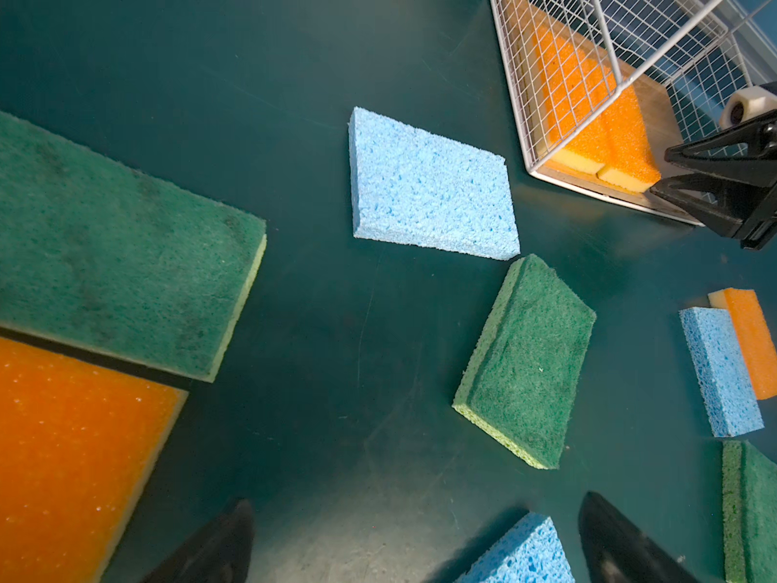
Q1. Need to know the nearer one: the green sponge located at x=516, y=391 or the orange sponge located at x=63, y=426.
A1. orange sponge

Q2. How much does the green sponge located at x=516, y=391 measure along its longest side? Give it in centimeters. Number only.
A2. 10.9

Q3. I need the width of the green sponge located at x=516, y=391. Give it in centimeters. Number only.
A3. 7.0

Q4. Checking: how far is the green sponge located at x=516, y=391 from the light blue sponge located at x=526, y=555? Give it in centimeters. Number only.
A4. 7.9

